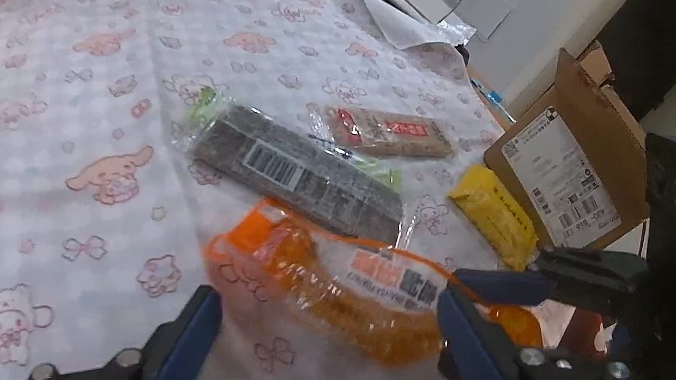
Measure the cardboard box at x=570, y=157 to the orange snack pack at x=358, y=293, straight line. (Unit: mm) It comes to 242 millimetres.
Measure longest side of the dark seaweed pack at x=298, y=174. (Unit: mm) About 125 millimetres.
Which is further into the scene, the cartoon-print tablecloth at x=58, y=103 or the brown bar pack at x=391, y=138? The brown bar pack is deeper.
Which object, the cardboard box or the orange snack pack at x=358, y=293, has more distance to the camera? That's the cardboard box.
Based on this photo, what's the distance between the yellow pack at x=494, y=212 and the dark seaweed pack at x=298, y=174? (Unit: mm) About 169 millimetres, straight-line.
